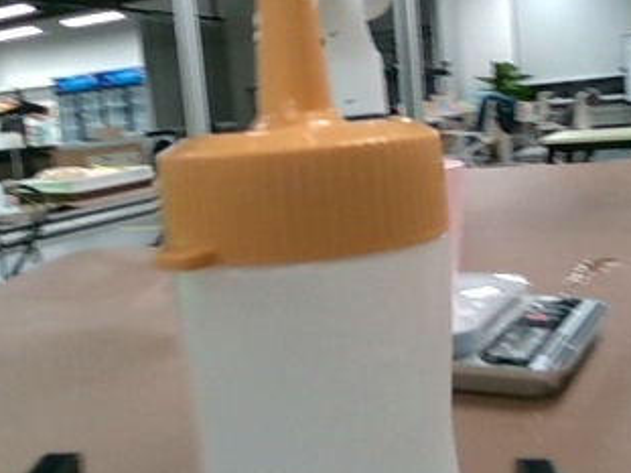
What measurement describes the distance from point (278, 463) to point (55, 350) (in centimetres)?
51.7

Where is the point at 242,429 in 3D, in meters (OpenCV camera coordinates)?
(-0.011, 0.030, 0.126)

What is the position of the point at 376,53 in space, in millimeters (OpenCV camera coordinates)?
(89, -265, 1123)

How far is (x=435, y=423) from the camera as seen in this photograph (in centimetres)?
13.3

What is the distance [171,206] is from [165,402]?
36.5 cm

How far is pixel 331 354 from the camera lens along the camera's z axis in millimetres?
121

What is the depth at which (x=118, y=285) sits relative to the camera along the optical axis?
2.700 ft

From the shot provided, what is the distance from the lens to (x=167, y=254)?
0.425ft

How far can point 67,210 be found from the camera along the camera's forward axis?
5.951 ft

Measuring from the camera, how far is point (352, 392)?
123 millimetres

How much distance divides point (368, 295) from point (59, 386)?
44.5cm

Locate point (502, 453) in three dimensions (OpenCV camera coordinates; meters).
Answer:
(0.085, 0.099, 0.359)

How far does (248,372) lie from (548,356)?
1.084 ft

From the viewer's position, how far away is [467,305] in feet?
1.58

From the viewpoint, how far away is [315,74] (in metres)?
0.13

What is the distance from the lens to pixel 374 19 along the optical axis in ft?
3.83

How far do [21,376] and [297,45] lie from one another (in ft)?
1.58

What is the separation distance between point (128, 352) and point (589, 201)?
730mm
